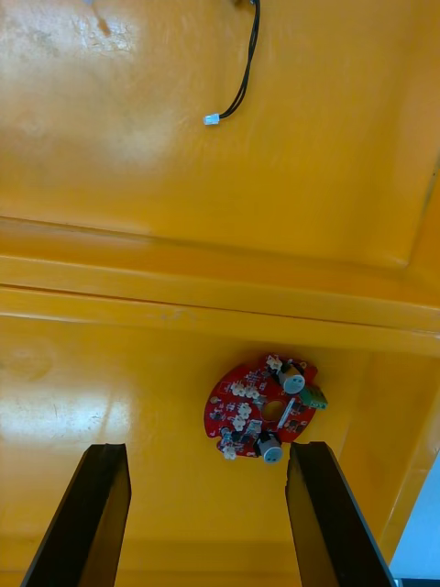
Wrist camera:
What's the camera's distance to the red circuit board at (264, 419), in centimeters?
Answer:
Roughly 27.6 cm from the viewpoint.
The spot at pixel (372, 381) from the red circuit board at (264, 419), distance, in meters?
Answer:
They're about 0.087 m apart.
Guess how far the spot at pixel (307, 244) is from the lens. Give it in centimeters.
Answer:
24.5 cm.
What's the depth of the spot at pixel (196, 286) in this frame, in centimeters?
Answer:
It's about 18.1 cm away.
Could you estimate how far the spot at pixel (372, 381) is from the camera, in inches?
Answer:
It's roughly 10.7 in from the lens.
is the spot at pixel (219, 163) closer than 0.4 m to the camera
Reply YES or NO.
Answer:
YES
